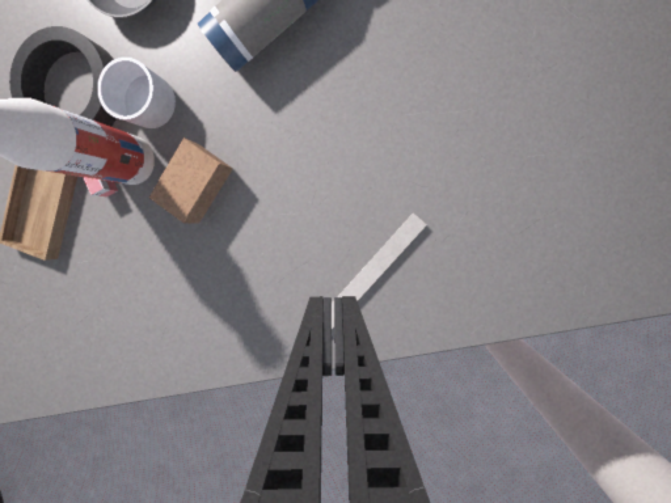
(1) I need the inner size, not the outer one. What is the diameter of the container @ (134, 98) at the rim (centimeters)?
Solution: 4.8
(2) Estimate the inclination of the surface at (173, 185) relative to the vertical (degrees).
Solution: 90
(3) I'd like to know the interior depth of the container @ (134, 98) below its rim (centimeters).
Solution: 3.0
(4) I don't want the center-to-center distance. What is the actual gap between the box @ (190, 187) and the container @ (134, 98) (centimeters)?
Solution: 3.9
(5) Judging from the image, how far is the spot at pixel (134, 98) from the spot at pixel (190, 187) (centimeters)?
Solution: 11.3
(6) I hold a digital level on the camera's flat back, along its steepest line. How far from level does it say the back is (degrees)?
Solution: 9
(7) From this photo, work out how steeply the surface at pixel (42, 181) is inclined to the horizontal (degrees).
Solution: 0
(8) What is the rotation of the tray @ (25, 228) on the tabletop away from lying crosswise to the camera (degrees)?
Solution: 72
